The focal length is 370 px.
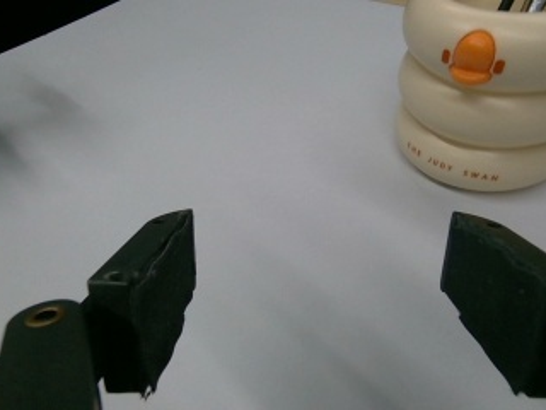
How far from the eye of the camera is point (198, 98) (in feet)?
1.110

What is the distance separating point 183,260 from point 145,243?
0.011 m

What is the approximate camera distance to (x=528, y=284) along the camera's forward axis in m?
0.068

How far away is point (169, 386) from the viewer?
172 mm

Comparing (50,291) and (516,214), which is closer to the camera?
(516,214)

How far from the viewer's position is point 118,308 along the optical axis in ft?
0.216

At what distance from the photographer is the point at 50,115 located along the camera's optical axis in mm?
366

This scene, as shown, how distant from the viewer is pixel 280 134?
282 mm

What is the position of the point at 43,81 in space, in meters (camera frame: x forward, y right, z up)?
(0.419, -0.257, 0.139)

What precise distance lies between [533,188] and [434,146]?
0.064 meters

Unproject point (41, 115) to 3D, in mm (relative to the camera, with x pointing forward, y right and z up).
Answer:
(369, -228, 88)

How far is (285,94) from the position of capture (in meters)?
0.316

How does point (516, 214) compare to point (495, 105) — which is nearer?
point (495, 105)

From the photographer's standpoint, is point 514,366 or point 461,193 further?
point 461,193

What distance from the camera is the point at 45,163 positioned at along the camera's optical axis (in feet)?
1.029

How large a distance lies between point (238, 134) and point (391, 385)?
20.5 centimetres

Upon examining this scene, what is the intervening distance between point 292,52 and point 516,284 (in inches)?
13.31

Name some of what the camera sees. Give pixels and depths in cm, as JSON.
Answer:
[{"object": "holder", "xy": [509, 94], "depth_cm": 16.2}]
